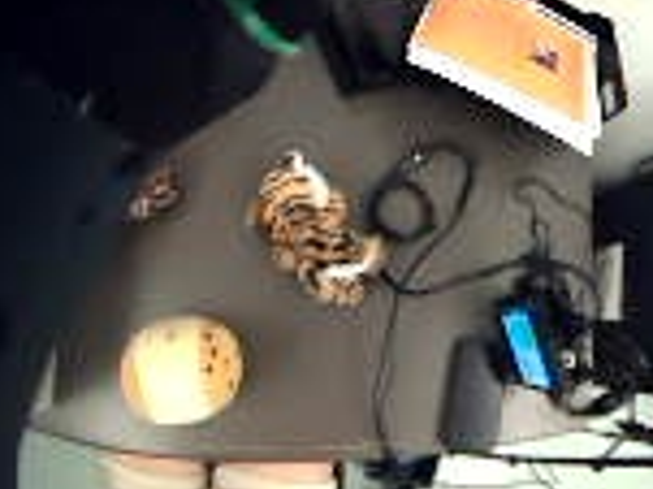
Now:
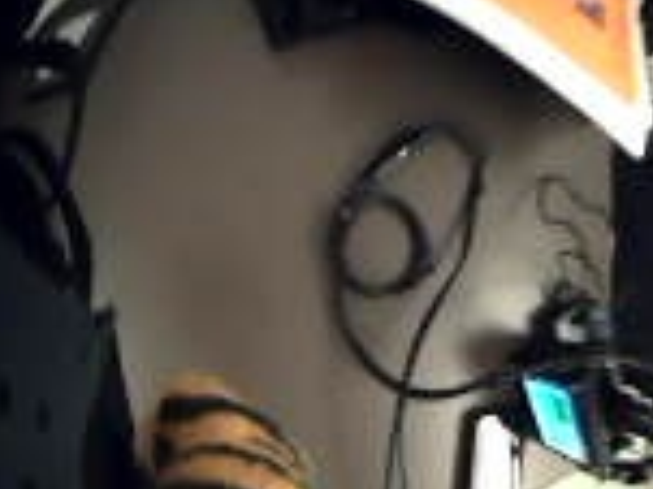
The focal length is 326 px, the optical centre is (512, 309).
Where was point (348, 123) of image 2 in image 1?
[388, 142]
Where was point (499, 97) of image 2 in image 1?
[489, 126]
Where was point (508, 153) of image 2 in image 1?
[496, 161]
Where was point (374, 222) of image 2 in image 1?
[397, 196]
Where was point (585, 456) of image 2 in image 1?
[549, 382]
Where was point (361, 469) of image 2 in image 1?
[369, 358]
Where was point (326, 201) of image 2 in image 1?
[371, 186]
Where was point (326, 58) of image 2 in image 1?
[375, 103]
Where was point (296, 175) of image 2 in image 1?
[355, 166]
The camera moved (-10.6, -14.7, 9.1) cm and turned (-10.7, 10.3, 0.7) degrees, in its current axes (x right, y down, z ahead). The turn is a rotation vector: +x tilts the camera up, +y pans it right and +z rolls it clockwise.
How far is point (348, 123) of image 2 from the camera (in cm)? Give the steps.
In image 1: (388, 142)
Lens distortion: too large to triangulate
Estimated depth ≈ 22.1 cm
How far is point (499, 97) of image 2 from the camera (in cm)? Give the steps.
In image 1: (489, 126)
Lens distortion: too large to triangulate
Estimated depth ≈ 31.4 cm
